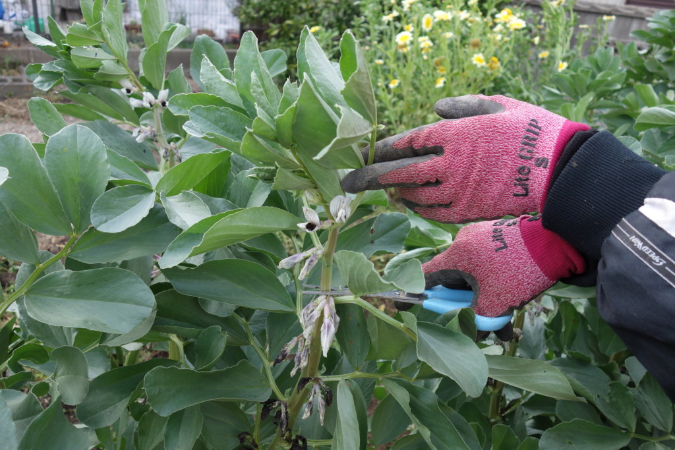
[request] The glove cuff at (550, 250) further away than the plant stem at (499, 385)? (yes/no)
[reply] no
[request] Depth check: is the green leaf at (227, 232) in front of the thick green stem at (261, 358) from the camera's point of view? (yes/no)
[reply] yes
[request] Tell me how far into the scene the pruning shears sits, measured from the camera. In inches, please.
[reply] roughly 27.4 inches
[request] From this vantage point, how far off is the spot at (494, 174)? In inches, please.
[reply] roughly 27.0 inches
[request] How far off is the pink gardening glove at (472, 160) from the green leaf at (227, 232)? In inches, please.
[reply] roughly 8.8 inches
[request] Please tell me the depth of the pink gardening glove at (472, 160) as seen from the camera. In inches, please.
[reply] roughly 26.7 inches
